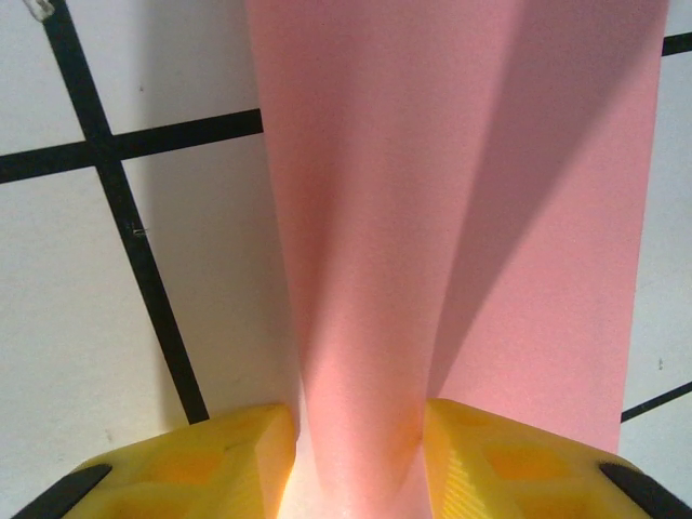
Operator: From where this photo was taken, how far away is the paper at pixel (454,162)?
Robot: The depth is 8.5 cm.
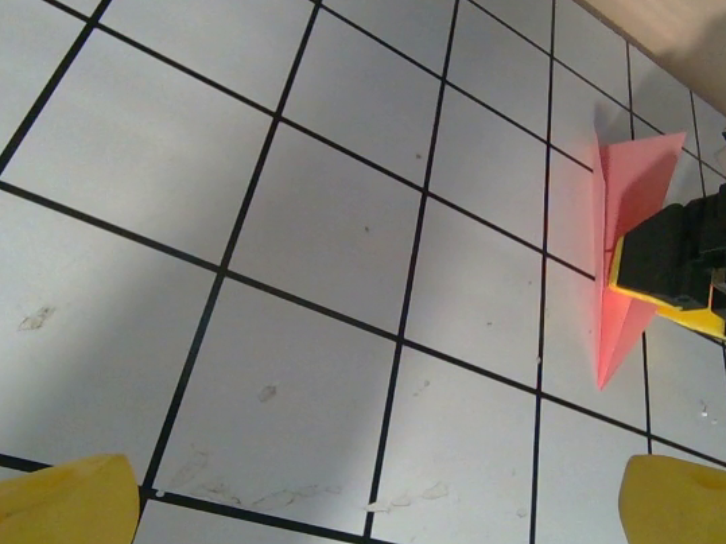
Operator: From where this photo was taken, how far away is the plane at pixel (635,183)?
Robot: The depth is 39.0 cm.
